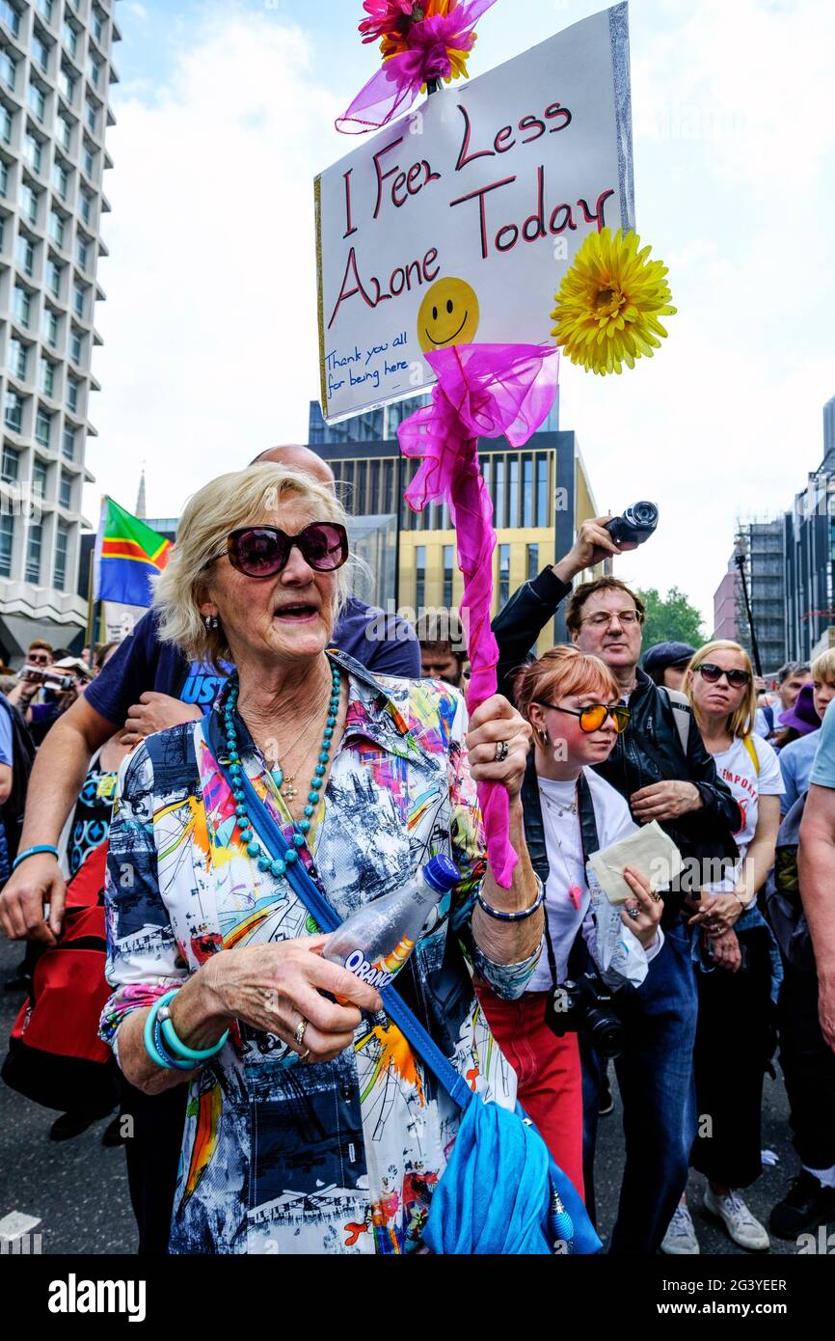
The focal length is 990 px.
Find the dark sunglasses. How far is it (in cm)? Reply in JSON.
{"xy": [279, 545], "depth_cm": 106.1}
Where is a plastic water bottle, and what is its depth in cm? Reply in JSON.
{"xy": [390, 925], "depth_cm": 89.5}
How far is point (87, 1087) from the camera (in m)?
1.40
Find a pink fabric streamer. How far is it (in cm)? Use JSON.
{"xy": [463, 485], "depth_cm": 103.0}
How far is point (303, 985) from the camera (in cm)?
81.3
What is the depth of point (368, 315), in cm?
131.6
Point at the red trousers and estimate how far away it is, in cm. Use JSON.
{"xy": [543, 1073], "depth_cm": 146.5}
